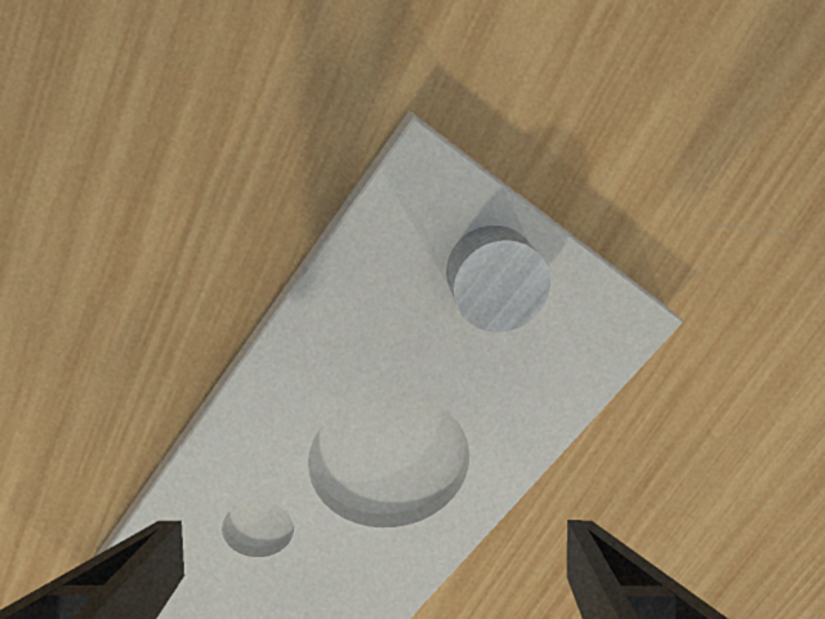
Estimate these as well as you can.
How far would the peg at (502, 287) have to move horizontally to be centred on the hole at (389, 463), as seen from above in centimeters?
5.6 centimeters
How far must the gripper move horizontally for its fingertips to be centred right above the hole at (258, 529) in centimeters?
4.4 centimeters
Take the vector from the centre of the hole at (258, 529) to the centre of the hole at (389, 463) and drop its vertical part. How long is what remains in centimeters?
3.9 centimeters
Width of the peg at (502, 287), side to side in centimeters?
2.1 centimeters
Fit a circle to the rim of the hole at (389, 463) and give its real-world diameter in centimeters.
4.1 centimeters
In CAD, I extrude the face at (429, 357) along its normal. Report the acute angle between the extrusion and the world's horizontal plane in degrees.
90 degrees
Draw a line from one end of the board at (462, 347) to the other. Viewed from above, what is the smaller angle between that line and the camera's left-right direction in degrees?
53 degrees
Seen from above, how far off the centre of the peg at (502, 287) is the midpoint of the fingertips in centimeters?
4.6 centimeters
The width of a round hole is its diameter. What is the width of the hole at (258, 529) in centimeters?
1.8 centimeters
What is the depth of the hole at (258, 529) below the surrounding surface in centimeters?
0.4 centimeters
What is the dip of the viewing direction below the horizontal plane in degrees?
67 degrees
